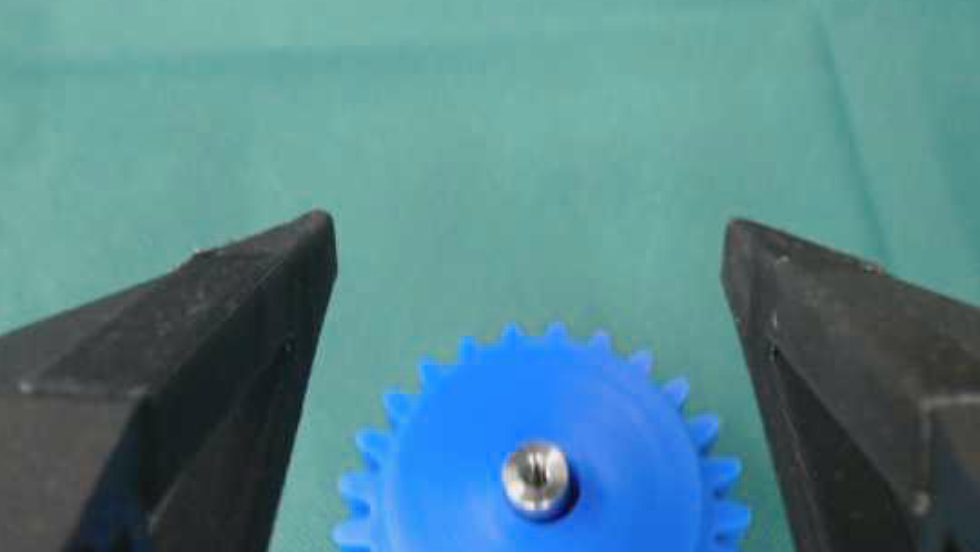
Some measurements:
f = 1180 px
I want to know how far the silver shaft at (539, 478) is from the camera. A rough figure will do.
Maybe 8 in.
